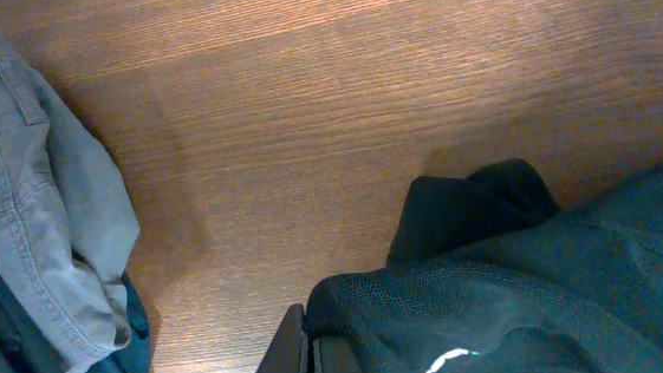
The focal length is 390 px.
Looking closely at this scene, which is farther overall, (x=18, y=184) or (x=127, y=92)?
(x=127, y=92)

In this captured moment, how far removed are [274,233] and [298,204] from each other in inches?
1.14

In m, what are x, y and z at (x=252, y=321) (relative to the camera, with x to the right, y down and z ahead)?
(-0.062, 0.106, 0.296)

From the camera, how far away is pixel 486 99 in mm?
283

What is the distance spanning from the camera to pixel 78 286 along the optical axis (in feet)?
0.780

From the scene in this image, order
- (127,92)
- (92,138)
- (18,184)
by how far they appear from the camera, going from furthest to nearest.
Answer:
1. (127,92)
2. (92,138)
3. (18,184)

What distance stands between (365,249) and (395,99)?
0.115m

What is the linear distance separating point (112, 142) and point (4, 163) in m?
0.086

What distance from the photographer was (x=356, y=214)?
0.291m

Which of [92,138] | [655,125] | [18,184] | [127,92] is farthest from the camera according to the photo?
[127,92]

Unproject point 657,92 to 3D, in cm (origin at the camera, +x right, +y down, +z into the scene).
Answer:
(22.2, -6.4, 26.8)

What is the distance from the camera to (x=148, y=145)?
318 mm

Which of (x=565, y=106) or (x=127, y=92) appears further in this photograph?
(x=127, y=92)

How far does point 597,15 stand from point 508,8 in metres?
0.059

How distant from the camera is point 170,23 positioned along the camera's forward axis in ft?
1.053

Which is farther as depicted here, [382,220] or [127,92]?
[127,92]

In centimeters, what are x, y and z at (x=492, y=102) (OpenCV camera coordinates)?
(11.6, -6.1, 28.2)

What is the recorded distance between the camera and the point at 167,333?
30.5cm

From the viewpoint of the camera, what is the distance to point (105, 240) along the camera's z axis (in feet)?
0.878

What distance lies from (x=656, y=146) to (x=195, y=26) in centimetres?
35.5

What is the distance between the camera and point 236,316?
298mm

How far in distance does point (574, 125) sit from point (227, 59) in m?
0.266

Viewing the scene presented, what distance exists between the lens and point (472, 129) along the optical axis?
283 mm
